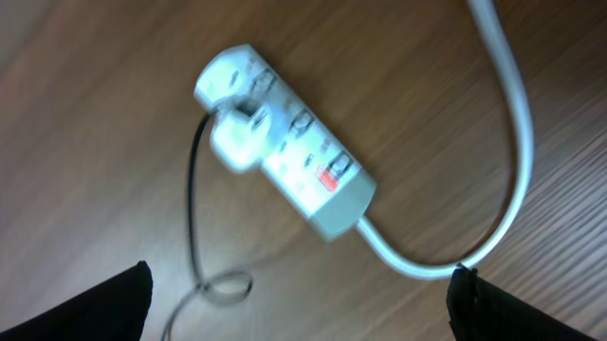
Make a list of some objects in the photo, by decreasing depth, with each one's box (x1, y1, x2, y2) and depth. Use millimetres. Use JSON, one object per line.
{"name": "black cable", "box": [161, 114, 253, 341], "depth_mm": 336}
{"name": "white power strip", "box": [194, 0, 533, 279], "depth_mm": 261}

